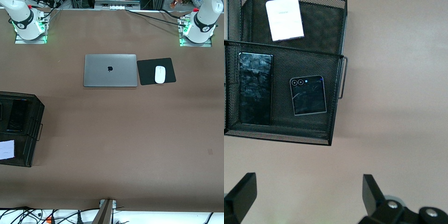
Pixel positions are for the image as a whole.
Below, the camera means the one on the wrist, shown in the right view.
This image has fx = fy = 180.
### Please give the horizontal and the vertical move that line up the jaws with the slab at x=256, y=89. Report lengths in cm. Number only. Positive means right and down.
-13.5, -8.4

### what move, relative to the hand itself, reaches the small black phone at x=308, y=95
Report lengths in cm. Number only. Use signs: + is right and down and forward.
-1.8, -6.9, 23.3

### Question for the scene: gripper goes 62 centimeters ahead in its facing direction — is the pale phone at x=285, y=19 still beyond it?
no

